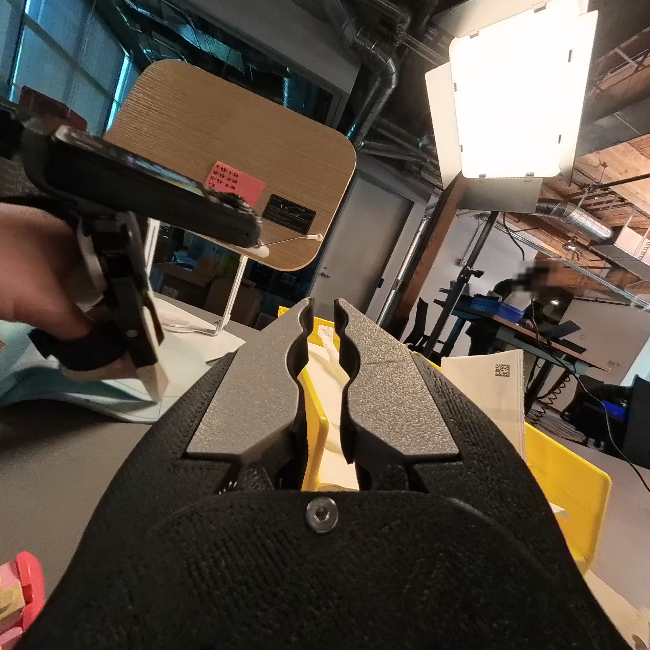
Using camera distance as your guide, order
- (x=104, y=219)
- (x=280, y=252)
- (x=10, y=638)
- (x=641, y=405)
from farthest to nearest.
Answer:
1. (x=641, y=405)
2. (x=280, y=252)
3. (x=104, y=219)
4. (x=10, y=638)

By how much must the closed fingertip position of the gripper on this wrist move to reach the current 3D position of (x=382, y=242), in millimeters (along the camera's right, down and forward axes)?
(879, -1237, 4000)

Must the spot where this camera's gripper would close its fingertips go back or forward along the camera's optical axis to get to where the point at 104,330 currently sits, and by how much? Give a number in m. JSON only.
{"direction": "forward", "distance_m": 0.023}

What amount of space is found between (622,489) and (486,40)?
2.824 ft

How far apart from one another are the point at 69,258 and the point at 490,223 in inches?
30.00

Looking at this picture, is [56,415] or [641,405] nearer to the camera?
[56,415]

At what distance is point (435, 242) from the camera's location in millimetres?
2829

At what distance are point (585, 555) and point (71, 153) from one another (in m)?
0.38

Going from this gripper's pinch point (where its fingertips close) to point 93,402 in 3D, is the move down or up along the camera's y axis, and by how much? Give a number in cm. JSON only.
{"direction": "down", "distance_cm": 7.1}

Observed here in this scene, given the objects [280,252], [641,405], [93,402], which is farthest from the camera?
[641,405]

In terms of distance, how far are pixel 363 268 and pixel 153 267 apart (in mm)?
2967

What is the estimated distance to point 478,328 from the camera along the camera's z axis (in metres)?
2.29

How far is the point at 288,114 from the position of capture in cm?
41.0

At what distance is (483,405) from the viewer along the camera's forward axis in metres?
0.24

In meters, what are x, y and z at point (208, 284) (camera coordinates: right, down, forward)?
(-1.221, -0.420, 2.855)

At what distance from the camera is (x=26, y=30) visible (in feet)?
9.39

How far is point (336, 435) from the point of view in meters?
0.17

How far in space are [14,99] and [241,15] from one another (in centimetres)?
275.0

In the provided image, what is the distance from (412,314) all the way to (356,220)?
1.64 meters

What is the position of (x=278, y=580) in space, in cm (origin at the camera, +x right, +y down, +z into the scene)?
(-0.7, 4.0, 4.3)

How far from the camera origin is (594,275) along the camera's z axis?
188.65 inches

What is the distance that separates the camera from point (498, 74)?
0.50m

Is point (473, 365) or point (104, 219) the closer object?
point (104, 219)

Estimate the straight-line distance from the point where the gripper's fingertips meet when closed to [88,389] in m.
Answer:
0.20

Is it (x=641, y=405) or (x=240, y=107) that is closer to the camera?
(x=240, y=107)

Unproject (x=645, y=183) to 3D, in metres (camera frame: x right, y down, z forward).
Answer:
(3.576, -1.574, 3.044)

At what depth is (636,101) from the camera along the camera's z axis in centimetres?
171.7
